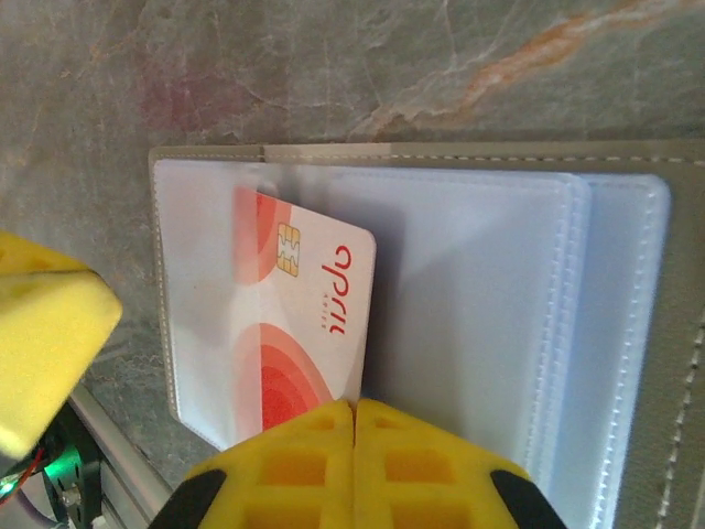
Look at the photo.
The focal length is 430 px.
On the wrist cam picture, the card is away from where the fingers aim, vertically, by 2.9cm up.
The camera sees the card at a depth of 9.8cm.
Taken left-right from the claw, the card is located 1.3cm left.
